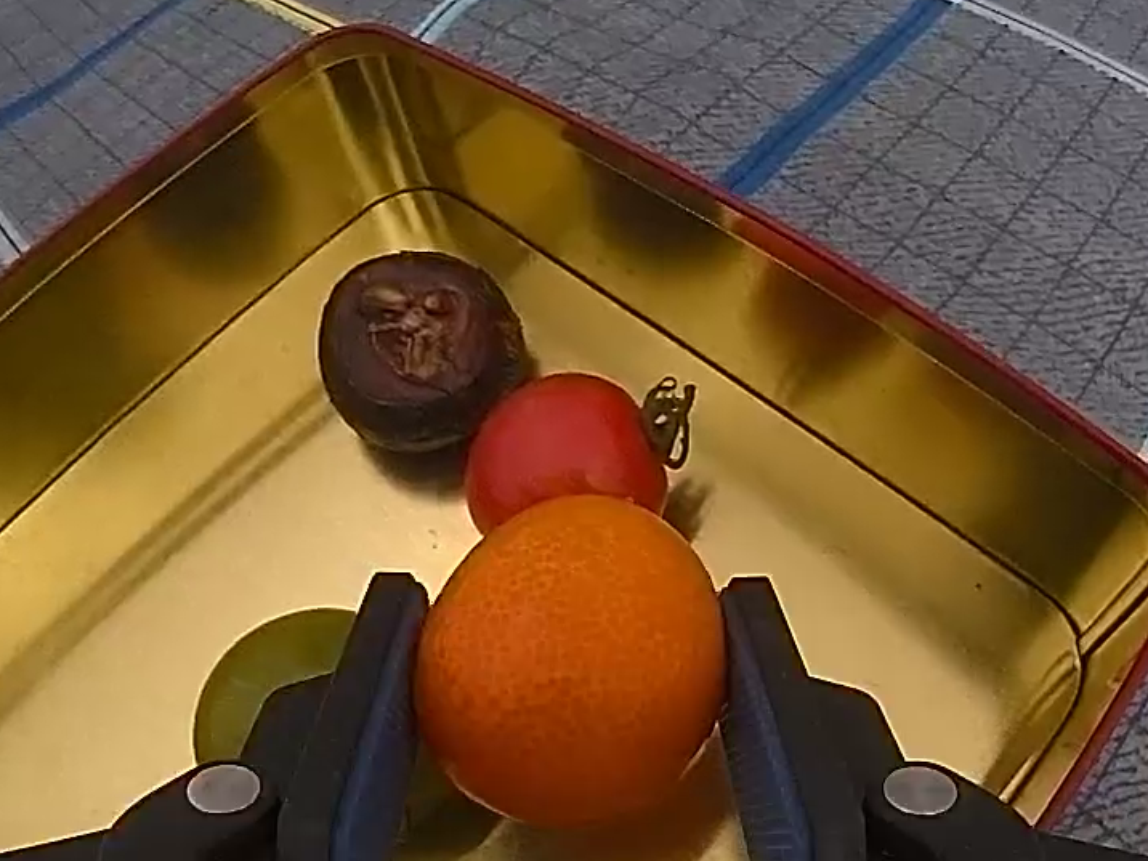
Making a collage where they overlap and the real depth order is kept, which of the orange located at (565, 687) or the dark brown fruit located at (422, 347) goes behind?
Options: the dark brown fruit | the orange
the dark brown fruit
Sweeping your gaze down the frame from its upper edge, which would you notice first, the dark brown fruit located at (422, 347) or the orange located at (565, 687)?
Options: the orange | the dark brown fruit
the dark brown fruit
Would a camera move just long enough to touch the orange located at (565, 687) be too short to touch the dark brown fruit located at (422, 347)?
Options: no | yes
yes
